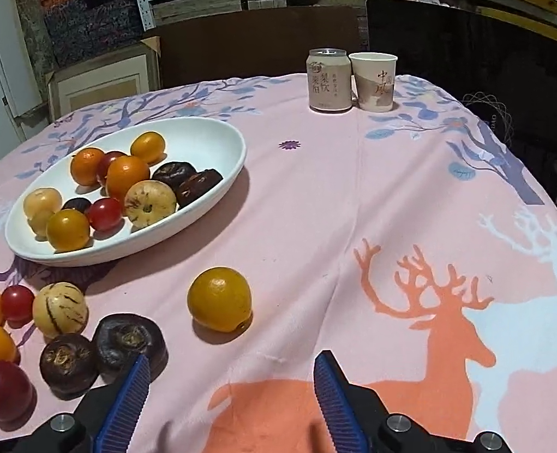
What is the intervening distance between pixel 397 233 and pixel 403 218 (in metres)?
0.018

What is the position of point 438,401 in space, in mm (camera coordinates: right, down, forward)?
(87, 85, 143)

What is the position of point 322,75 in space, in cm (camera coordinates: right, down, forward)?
(6.6, -21.3, 43.9)

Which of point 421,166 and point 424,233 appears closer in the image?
point 424,233

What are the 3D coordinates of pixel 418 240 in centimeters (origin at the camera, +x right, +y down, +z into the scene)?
(10.6, 0.8, 24.0)

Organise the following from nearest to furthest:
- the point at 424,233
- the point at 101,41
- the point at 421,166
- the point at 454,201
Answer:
the point at 424,233 → the point at 454,201 → the point at 421,166 → the point at 101,41

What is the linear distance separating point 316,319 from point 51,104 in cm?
176.2

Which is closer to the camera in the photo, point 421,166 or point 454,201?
point 454,201

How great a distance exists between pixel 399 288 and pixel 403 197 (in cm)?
8.7

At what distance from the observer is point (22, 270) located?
0.238 meters

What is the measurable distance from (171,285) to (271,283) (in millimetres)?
69

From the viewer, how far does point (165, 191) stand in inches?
9.61

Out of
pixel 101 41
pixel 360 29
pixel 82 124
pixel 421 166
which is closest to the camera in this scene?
pixel 421 166

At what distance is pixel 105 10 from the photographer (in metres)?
1.215

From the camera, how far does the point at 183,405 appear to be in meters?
0.144

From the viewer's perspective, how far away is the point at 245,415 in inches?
5.62

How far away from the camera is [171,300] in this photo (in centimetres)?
20.9

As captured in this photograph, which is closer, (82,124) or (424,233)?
(424,233)

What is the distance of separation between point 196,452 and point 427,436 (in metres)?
0.109

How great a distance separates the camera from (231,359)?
16.3cm

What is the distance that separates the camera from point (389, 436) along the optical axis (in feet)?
0.218

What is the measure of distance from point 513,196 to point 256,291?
0.266 m

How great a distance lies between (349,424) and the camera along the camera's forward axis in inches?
2.92
